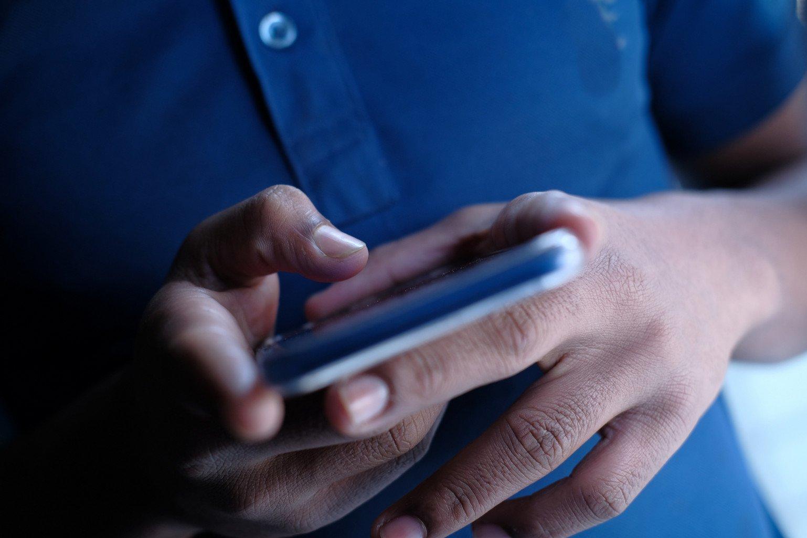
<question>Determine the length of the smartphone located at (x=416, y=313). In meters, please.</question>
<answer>0.130</answer>
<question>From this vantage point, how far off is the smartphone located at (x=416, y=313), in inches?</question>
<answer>9.6</answer>
